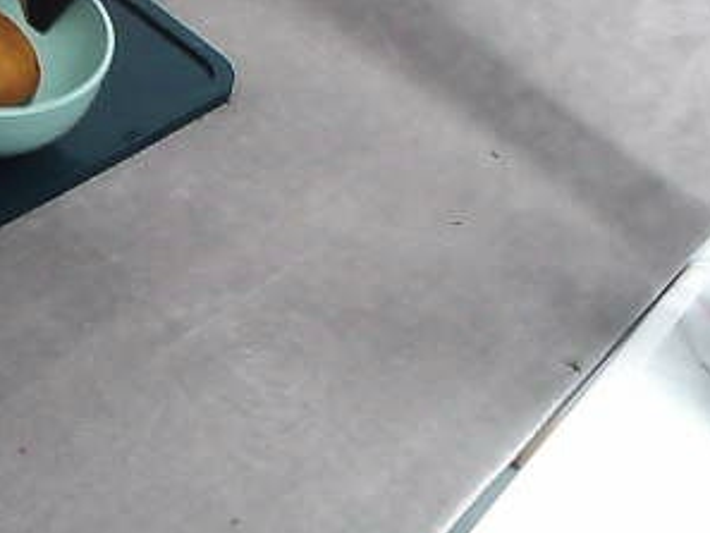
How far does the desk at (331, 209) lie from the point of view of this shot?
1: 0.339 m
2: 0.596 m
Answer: 2
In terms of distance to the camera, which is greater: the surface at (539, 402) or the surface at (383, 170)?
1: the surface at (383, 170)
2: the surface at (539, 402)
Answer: 1
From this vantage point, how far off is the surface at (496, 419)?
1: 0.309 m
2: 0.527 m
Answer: 2
